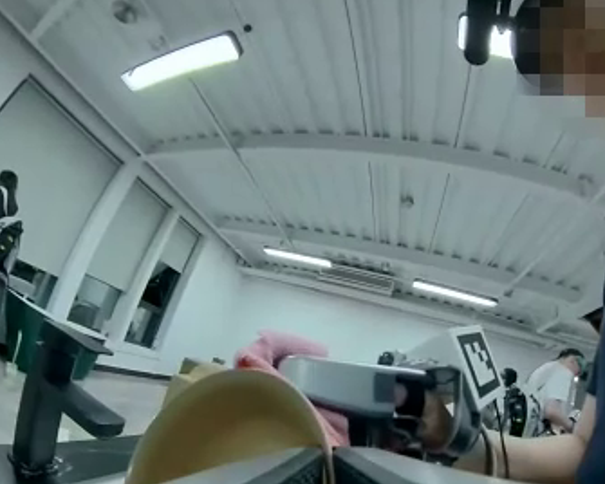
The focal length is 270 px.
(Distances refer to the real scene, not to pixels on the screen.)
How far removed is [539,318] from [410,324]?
7.326ft

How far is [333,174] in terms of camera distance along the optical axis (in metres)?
2.93

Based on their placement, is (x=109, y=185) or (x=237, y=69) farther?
(x=109, y=185)

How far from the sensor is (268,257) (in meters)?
5.05

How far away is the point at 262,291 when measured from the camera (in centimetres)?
530.9

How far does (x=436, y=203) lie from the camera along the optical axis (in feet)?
8.79

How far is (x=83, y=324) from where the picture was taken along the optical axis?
2990 millimetres

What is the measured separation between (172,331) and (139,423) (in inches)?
81.36

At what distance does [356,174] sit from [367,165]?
0.18m

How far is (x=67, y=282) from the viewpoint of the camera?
2.70 m

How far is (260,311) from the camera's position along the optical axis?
5.12 m

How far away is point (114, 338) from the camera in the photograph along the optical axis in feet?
10.68

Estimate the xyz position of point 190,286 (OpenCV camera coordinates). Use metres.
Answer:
(-1.887, 0.682, 4.401)

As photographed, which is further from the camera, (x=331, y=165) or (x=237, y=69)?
(x=331, y=165)

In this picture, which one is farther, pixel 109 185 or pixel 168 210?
pixel 168 210

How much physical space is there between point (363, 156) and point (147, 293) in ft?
12.01

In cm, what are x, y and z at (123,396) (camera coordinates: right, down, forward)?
(-214.6, 166.8, 252.9)
